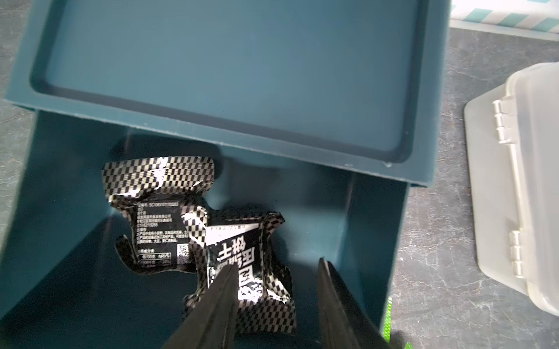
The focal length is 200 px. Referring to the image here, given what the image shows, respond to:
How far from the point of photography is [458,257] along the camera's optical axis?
0.295m

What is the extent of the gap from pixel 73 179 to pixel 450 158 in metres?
0.444

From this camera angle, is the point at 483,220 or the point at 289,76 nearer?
the point at 289,76

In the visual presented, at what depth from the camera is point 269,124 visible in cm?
8.0

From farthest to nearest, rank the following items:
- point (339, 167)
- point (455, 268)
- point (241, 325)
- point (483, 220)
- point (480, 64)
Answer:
point (480, 64) → point (455, 268) → point (483, 220) → point (241, 325) → point (339, 167)

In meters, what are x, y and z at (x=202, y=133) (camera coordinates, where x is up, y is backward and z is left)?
(0.013, -0.077, 0.028)

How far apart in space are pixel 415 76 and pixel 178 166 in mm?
139

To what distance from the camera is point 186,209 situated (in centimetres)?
12.1

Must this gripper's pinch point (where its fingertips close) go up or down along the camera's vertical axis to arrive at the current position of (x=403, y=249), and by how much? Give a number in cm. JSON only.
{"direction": "down", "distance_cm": 6.3}

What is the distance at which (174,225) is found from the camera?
0.406ft

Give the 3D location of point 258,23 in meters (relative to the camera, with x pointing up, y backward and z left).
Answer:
(0.059, -0.085, 0.007)

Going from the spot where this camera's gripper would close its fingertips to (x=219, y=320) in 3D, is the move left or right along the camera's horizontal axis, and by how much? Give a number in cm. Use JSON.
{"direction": "left", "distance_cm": 2.0}

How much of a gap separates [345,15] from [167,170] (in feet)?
0.427

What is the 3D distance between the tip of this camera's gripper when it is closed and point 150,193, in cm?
9.7

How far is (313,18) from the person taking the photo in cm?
8.7

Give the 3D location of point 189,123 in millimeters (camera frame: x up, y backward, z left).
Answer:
(17, -77, 34)

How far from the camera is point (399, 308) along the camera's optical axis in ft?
0.947

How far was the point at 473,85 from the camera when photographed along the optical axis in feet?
1.042

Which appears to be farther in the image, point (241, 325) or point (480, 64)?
point (480, 64)

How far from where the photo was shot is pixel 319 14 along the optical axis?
8.7 cm

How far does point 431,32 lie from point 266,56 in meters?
0.071

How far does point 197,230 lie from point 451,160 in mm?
379

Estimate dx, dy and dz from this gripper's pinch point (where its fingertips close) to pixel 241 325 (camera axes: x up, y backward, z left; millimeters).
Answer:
(-35, -19, 20)

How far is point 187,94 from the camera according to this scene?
81 mm

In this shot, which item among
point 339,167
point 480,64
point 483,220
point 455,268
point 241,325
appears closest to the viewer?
point 339,167

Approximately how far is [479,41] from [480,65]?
38 millimetres
